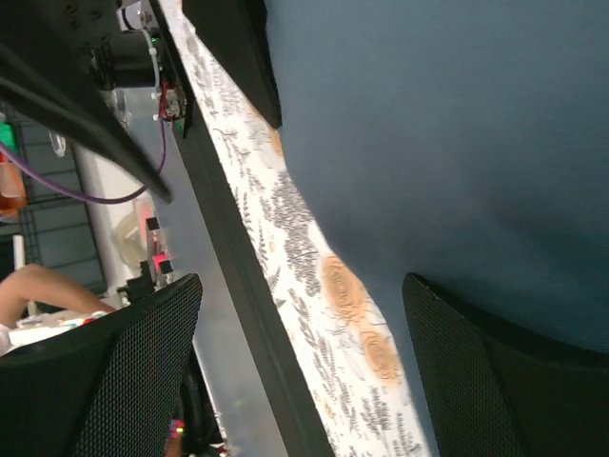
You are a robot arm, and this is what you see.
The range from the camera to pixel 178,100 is 0.43m.
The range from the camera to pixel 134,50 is 0.41m.
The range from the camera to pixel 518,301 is 0.11m.
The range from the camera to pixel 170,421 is 0.12m.
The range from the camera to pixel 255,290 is 0.35m.
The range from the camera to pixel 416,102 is 0.11m.
